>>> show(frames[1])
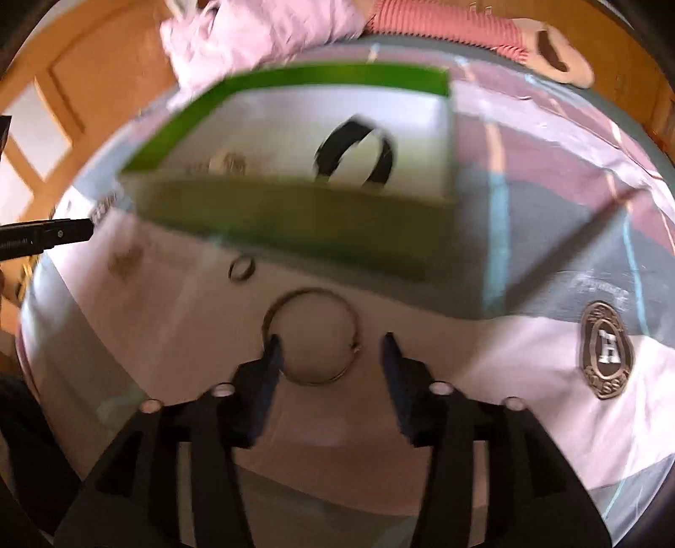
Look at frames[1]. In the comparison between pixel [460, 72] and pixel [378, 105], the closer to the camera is pixel [378, 105].
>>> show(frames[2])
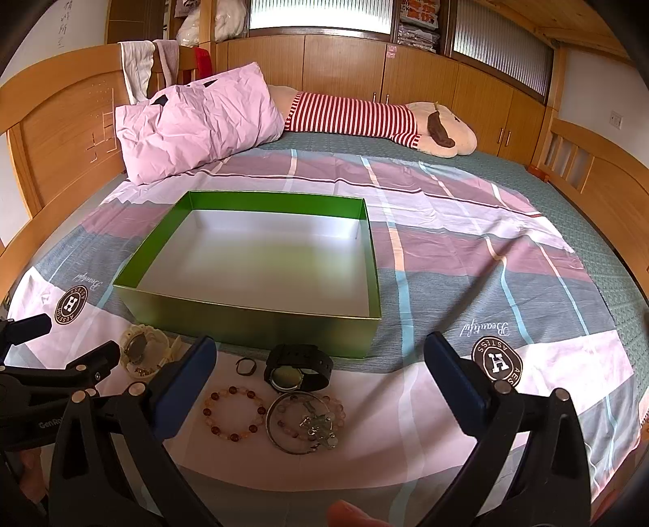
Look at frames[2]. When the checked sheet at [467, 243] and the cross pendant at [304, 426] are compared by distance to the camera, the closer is the cross pendant.
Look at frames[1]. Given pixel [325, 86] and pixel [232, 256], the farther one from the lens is pixel [325, 86].
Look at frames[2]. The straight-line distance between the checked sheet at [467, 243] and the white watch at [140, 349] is 51.7 cm.
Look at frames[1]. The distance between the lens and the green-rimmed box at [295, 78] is 23.6 cm.
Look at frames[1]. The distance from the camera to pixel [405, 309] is 15.2 cm.
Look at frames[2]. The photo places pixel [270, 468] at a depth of 15.6 cm.
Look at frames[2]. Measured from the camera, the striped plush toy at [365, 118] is 86.3 cm away.
